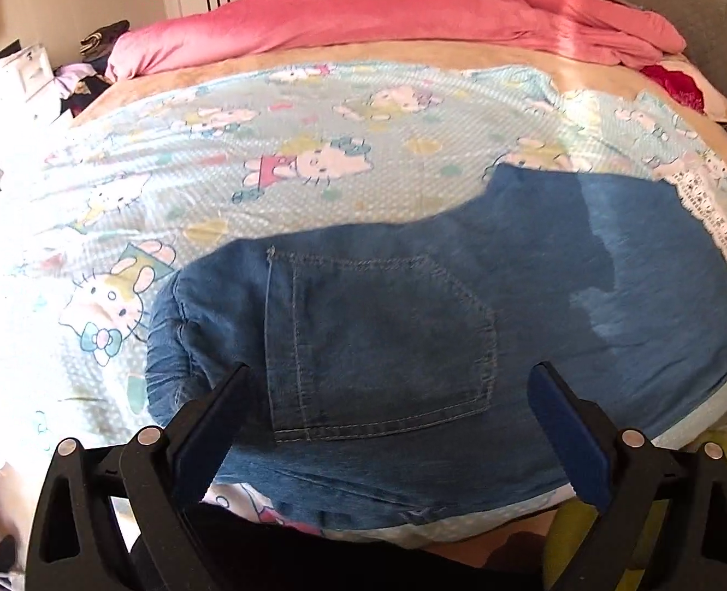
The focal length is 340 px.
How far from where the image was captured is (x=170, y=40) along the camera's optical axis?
20.61 inches

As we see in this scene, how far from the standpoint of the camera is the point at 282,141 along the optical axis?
0.321 metres

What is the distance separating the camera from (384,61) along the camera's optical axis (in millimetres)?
440

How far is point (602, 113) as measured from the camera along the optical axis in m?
0.366

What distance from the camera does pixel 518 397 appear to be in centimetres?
15.6

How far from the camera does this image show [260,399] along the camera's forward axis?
0.133 m

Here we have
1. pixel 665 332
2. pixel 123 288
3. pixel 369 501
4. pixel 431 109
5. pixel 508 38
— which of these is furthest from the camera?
pixel 508 38

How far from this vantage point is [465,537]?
0.486 ft

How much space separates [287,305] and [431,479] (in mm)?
107

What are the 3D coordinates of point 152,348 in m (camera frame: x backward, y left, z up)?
(-0.143, 0.106, -0.028)

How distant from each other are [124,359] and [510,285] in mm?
255

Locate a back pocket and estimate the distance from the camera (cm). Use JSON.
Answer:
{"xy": [384, 347], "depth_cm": 16.6}

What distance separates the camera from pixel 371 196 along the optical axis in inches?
10.35

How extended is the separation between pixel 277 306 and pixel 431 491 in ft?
0.370

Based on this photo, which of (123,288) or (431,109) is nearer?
(123,288)

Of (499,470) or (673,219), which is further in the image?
(673,219)

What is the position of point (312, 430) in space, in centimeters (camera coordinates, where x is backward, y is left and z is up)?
(-13.4, 2.2, -5.7)

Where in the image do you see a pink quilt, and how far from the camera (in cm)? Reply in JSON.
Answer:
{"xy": [417, 14], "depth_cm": 55.3}

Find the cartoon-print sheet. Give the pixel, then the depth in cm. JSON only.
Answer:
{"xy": [280, 146], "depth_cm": 31.5}

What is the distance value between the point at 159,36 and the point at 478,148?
806mm
